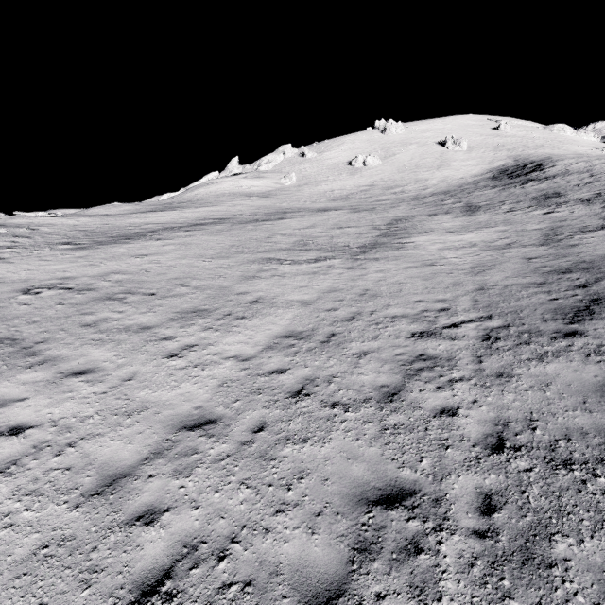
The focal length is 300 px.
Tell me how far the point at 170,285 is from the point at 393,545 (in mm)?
13115

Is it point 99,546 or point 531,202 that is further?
point 531,202

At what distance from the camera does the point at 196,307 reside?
12.0 meters

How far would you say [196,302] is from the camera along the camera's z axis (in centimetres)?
1236

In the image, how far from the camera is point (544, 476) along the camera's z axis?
4.87 meters

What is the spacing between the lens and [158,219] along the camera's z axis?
3384 centimetres

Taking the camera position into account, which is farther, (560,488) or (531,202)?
(531,202)

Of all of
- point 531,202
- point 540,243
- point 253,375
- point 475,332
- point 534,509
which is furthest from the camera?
point 531,202

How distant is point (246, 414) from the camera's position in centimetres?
677

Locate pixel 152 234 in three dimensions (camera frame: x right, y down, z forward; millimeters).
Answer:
(-12329, -5561, 24891)

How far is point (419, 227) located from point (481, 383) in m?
19.6

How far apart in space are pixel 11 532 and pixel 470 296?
1358cm

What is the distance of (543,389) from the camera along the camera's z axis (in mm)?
6652

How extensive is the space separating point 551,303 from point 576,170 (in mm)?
45037

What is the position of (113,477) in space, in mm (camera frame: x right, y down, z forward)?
(-3441, 3200, 5520)

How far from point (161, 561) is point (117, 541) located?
0.84 m

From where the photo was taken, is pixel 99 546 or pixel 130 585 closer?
pixel 130 585

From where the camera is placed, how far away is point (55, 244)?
2242cm

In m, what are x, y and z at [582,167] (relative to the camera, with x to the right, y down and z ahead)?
(38.28, -18.40, 41.31)

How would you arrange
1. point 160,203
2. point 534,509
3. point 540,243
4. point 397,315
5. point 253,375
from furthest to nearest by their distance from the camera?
point 160,203 > point 540,243 > point 397,315 > point 253,375 > point 534,509

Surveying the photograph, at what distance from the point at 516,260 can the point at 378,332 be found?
10.0 metres

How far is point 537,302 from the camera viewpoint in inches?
412

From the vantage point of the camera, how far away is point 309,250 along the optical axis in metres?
19.3
